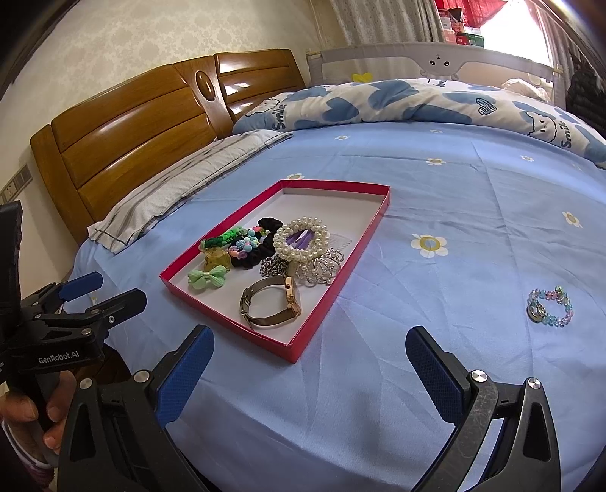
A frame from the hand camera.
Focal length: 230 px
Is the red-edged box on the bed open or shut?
Open

closer to camera: the point at 378,297 or the green bow at 208,278?
the point at 378,297

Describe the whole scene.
A bed with a wooden headboard is covered in a light blue sheet with daisy-like flowers, and a patterned quilt lies toward the far side. A red-edged tray on the bed holds hair ties, a watch and other accessories, while a beaded bracelet lies on the sheet to the right. Dark gripper jaws with blue pads reach in from the bottom, and a hand holds another device at the left.

Let me know whether the gold watch at 271,307 is farther from the camera than 180 millimetres. (yes/no)
yes

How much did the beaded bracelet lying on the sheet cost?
The photo can't tell you what the bracelet cost.

